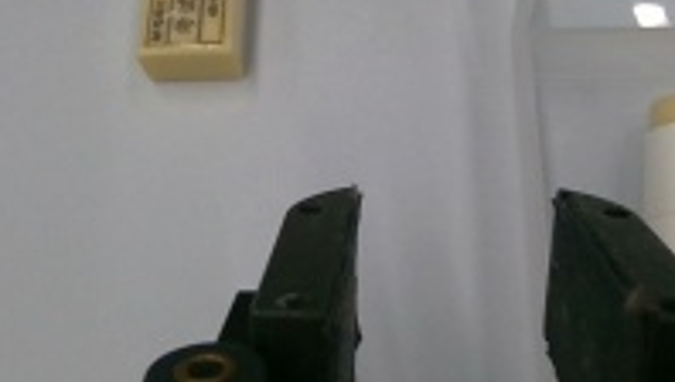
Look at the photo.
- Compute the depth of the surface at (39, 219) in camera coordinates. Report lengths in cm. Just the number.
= 17.1
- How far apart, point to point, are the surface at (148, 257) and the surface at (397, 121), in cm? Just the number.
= 6.4
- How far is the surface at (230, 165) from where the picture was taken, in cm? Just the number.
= 17.2
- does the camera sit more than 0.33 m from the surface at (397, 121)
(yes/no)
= No
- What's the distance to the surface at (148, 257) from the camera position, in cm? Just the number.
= 16.6
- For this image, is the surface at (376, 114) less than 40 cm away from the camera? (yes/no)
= Yes
